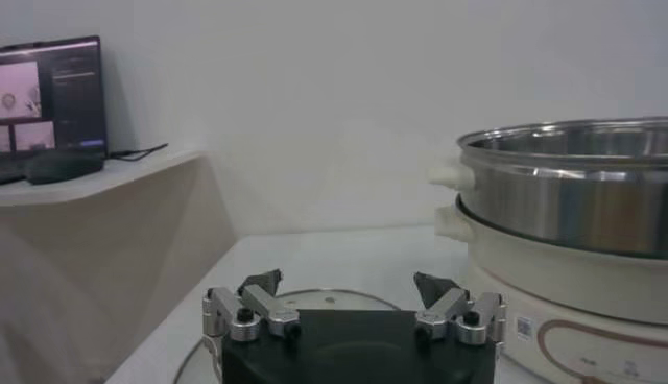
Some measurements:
I want to know how far the point at column 222, row 178 is from the camera.
=> About 76.2 centimetres.
Estimate the camera's range to the point at column 45, row 124.
=> I'd say 71.7 centimetres.
Would you say the point at column 87, row 148 or the point at column 164, row 353 is farther from the camera?
=> The point at column 87, row 148 is more distant.
what depth is the point at column 122, row 236 at
=> Depth: 81.9 centimetres.
Out of the point at column 530, row 199 and the point at column 156, row 226, which one is the farther away?
=> The point at column 156, row 226, it's more distant.
